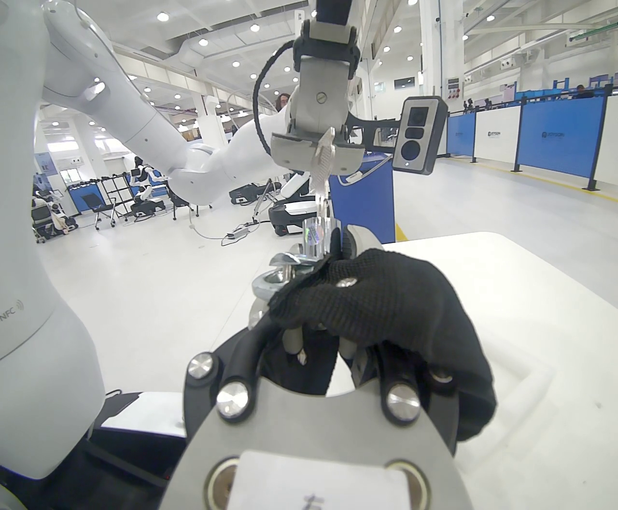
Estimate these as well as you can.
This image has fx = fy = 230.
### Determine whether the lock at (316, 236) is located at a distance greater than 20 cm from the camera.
Nope

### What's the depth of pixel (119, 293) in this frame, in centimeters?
Its depth is about 209.2 cm.

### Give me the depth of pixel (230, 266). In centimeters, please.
Around 234.1 cm.

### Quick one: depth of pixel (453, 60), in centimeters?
419.6 cm, roughly.

